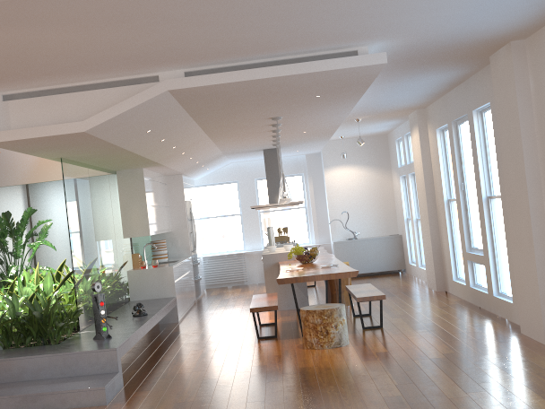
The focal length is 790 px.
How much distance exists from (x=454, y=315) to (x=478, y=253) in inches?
36.8

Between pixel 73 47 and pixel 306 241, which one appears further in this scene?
pixel 306 241

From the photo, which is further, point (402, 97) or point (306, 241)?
point (306, 241)

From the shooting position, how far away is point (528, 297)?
7.59m

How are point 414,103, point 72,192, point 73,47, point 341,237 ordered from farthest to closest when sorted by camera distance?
point 341,237, point 414,103, point 72,192, point 73,47

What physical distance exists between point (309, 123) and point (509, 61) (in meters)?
3.48

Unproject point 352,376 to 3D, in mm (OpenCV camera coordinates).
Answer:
(662, 1428, 6688)

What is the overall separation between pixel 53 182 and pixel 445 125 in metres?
5.83

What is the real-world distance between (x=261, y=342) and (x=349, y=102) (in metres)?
2.82

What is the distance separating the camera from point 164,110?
7.34 metres

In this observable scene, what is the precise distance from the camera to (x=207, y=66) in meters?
6.67

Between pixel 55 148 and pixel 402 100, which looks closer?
pixel 55 148

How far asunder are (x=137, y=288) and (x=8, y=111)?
16.8 ft

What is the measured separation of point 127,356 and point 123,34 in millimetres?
4594

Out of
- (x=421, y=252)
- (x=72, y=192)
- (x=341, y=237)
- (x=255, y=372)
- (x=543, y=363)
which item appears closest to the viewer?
(x=543, y=363)

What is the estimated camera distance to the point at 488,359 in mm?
6876

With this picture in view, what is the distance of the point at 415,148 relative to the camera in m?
12.4

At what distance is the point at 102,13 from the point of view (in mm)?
4635

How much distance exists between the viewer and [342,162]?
15919mm

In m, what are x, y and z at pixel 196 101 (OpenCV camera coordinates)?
(-0.71, -0.95, 7.37)

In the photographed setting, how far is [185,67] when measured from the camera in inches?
260

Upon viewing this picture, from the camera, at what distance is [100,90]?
6.67 meters

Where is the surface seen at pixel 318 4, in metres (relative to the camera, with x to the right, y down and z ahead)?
(0.29, -1.27, 5.09)
